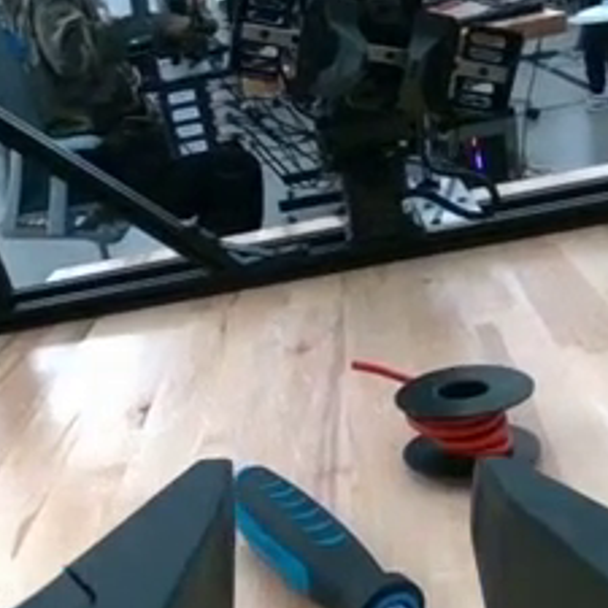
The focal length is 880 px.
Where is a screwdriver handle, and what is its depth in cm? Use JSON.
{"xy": [298, 536], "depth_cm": 36.1}
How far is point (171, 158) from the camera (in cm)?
248.0
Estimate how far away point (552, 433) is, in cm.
44.9
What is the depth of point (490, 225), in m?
0.73
